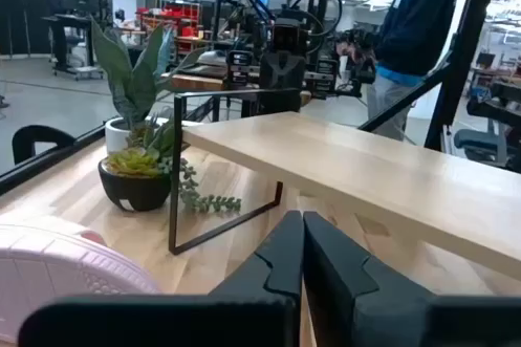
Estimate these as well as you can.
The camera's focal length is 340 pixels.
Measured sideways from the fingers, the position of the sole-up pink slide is 19 centimeters to the left.
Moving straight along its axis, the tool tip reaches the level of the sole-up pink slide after 10 centimeters.
